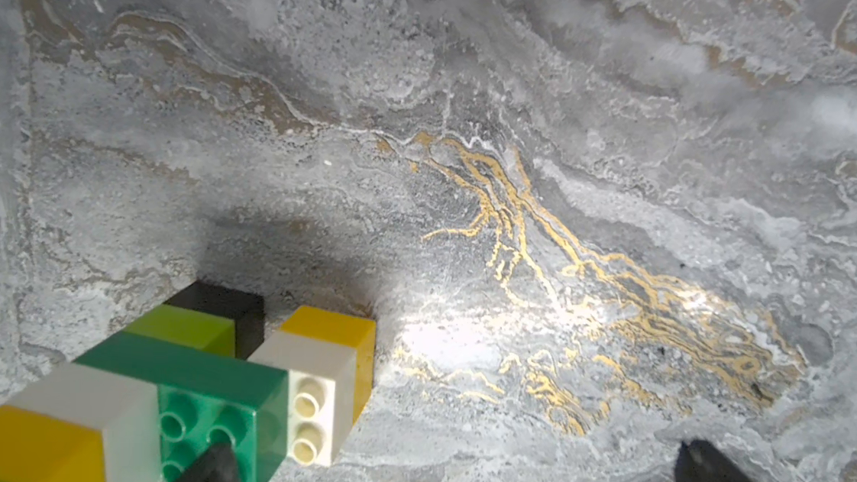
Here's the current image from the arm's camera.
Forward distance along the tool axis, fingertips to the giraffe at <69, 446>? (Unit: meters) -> About 0.028 m
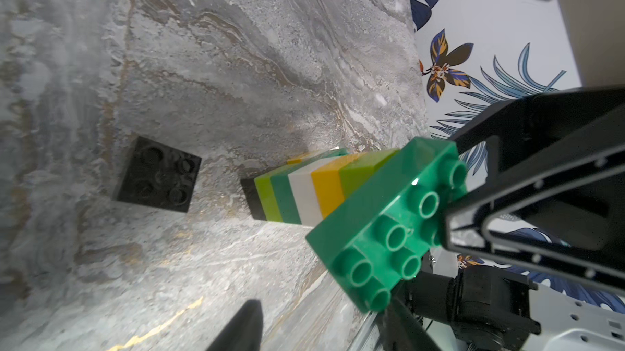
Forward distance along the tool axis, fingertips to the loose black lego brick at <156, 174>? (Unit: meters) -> About 0.046 m
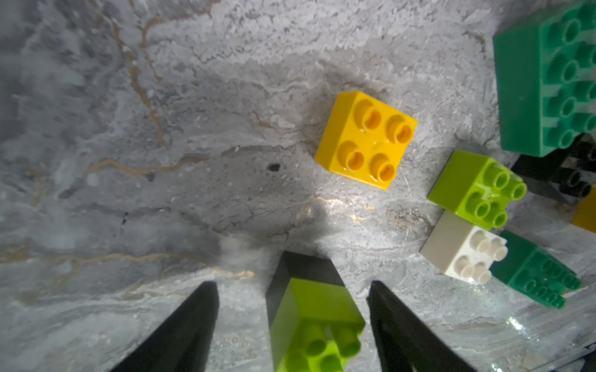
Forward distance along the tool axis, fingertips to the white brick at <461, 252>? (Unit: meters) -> About 0.026 m
